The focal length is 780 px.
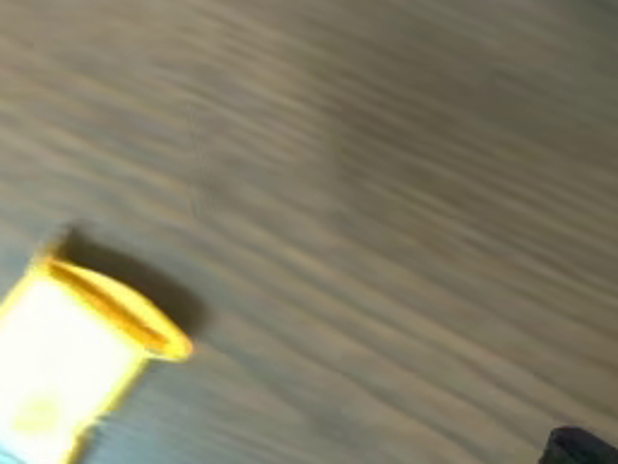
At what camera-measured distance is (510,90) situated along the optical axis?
315mm

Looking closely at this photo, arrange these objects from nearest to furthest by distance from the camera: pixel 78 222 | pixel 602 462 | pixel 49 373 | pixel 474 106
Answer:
1. pixel 602 462
2. pixel 49 373
3. pixel 78 222
4. pixel 474 106

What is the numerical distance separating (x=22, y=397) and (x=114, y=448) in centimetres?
4.3

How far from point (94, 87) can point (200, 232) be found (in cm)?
7.0

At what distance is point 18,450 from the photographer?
28.0 centimetres

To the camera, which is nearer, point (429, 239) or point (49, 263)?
point (49, 263)

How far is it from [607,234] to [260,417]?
14.8 cm

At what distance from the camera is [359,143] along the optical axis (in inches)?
12.02

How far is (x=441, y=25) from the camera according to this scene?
0.313m

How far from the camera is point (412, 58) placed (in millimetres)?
311

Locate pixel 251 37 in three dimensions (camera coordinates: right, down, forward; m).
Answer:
(-0.023, -0.076, 0.303)

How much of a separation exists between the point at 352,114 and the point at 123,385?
0.135 meters

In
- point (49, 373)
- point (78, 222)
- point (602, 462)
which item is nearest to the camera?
point (602, 462)

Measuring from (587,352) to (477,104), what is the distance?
101mm

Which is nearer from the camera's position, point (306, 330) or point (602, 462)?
point (602, 462)

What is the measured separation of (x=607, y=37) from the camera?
32.1 cm

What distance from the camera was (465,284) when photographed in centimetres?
30.6

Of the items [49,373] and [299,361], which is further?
[299,361]

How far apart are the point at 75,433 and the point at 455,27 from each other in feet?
0.684

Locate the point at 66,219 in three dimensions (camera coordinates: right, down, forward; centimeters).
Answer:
(-9.3, -0.4, 28.8)

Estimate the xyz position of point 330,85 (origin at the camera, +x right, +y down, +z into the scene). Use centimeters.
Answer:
(0.7, -5.7, 30.5)

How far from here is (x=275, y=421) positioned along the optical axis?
0.293 m

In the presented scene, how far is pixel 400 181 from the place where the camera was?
30.6cm
